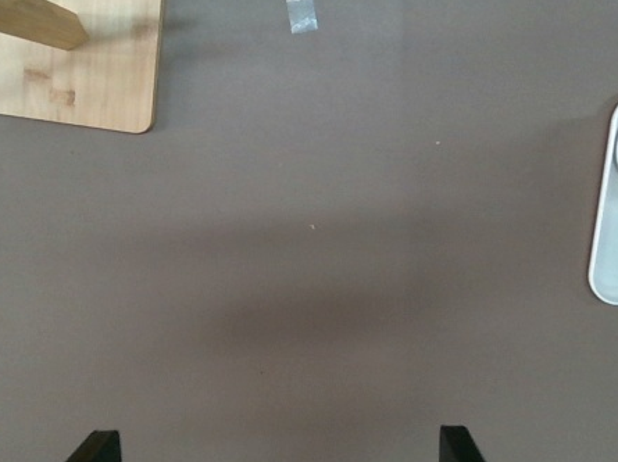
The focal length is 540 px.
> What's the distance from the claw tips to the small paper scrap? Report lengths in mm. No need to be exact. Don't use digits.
Four hundred seventeen millimetres
